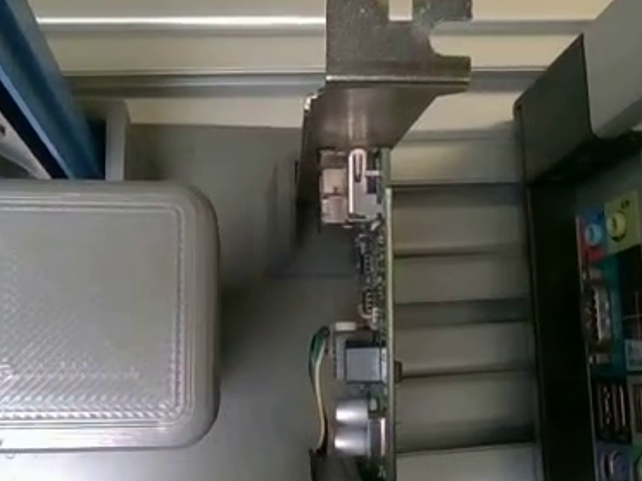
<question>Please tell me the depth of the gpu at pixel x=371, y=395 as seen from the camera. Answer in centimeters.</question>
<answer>13.1</answer>
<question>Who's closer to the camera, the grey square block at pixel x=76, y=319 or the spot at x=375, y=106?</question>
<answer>grey square block at pixel x=76, y=319</answer>
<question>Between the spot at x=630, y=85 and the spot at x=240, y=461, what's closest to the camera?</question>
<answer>spot at x=630, y=85</answer>
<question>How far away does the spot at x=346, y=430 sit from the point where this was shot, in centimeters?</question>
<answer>13.4</answer>
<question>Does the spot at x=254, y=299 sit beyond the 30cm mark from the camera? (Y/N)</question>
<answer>N</answer>
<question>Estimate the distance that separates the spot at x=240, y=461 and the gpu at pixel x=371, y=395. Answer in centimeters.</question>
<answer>8.4</answer>
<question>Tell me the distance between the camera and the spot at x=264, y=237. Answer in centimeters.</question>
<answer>21.3</answer>
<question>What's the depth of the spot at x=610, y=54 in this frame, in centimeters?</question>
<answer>17.7</answer>
